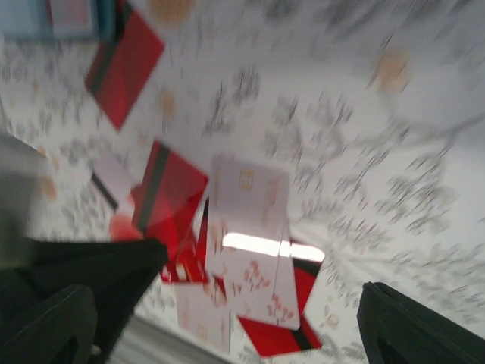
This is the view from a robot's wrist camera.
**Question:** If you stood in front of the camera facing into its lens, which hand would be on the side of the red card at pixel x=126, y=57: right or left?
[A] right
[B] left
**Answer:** A

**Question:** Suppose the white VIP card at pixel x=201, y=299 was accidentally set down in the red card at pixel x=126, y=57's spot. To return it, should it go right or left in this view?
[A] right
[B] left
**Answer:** A

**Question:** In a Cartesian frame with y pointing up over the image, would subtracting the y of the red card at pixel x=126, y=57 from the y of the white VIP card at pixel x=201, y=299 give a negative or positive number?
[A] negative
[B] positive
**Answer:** A

